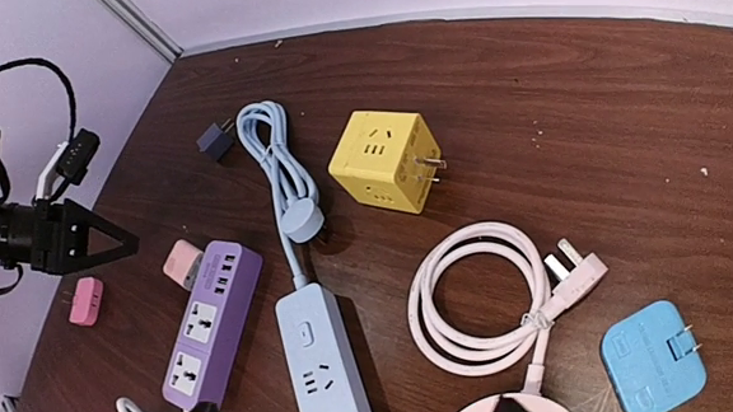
Depth check: which is nearer the camera, the blue adapter or the pale blue power strip?
The blue adapter.
How wide is the yellow cube socket where the fingers would close on it (inches)? No need to be exact. Don't use digits.
Three inches.
